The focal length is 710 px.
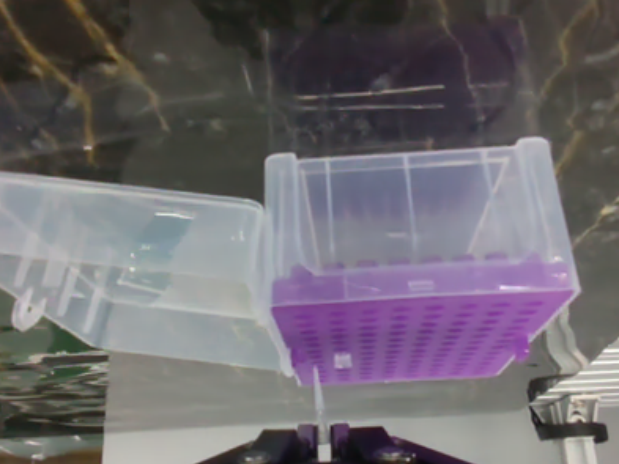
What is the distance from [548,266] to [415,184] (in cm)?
4.3

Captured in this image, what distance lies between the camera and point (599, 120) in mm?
191

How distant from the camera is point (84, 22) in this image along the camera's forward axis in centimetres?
14.8

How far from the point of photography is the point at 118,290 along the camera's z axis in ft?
0.997

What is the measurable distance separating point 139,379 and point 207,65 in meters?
0.378

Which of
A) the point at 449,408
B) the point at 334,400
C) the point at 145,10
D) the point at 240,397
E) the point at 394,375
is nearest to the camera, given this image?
the point at 145,10

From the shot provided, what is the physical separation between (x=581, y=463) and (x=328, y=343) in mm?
553

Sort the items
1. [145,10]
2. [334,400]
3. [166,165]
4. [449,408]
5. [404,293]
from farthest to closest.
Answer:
1. [449,408]
2. [334,400]
3. [166,165]
4. [404,293]
5. [145,10]

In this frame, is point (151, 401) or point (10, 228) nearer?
point (10, 228)

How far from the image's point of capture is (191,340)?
12.10 inches

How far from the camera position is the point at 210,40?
154mm

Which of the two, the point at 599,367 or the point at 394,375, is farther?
the point at 599,367

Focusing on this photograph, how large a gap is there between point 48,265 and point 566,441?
1.874ft

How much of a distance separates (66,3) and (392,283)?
0.099 metres

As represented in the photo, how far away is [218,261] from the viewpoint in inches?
7.41

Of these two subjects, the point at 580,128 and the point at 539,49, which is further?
the point at 580,128

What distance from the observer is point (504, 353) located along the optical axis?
0.249 meters

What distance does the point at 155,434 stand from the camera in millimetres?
769

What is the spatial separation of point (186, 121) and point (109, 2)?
45 mm

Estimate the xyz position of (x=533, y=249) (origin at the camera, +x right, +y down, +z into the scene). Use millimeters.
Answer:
(59, 5, 186)

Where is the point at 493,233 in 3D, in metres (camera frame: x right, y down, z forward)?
(0.050, 0.000, 0.191)

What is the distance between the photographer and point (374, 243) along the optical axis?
19.1cm

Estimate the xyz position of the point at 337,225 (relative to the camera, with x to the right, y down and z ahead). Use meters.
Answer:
(0.008, -0.002, 0.194)
